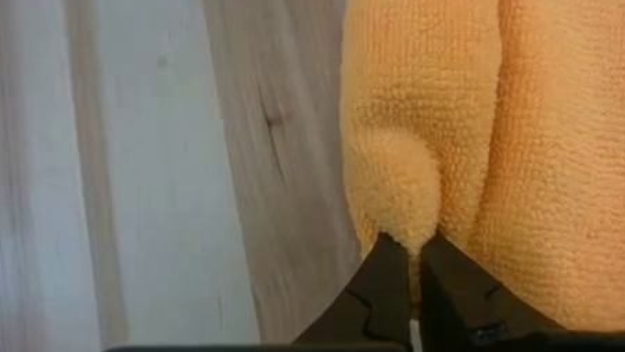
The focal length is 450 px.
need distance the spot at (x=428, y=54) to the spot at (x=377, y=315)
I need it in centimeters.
5.6 cm
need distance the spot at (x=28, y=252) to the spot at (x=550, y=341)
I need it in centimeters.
13.9 cm
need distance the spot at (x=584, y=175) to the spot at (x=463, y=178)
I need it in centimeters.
3.2 cm
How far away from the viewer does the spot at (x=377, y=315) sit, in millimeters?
65 mm
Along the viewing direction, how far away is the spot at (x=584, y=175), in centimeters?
10.2 cm
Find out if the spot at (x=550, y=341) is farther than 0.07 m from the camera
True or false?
False
